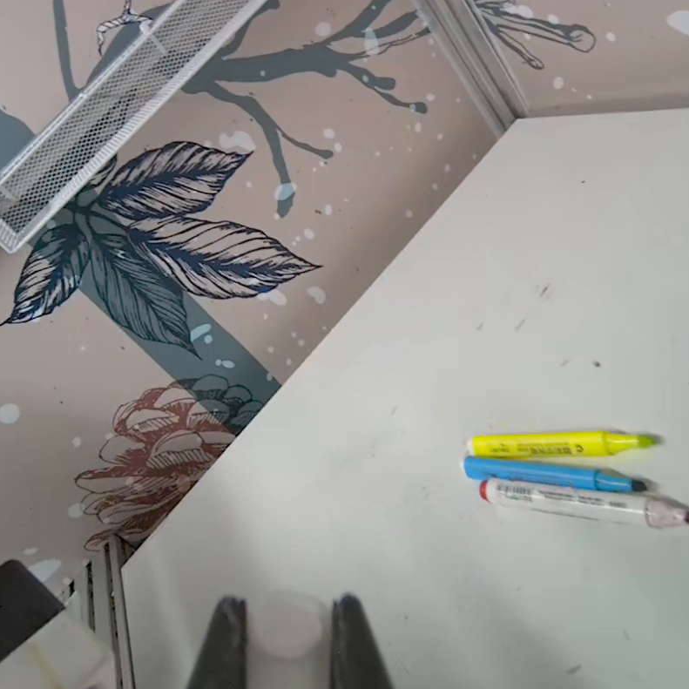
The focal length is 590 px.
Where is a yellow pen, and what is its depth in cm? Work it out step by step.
Location: (509, 445)
Endpoints: (468, 447), (656, 442)
Apparent size = √((656 − 468)² + (447 − 442)²) = 188 px
Actual size ≈ 12.0 cm
Distance from the camera = focal length × actual size ÷ apparent size = 590 × 12.0 ÷ 188 = 37.7 cm
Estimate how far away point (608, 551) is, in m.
0.336
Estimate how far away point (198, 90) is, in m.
0.674
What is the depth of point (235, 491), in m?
0.626
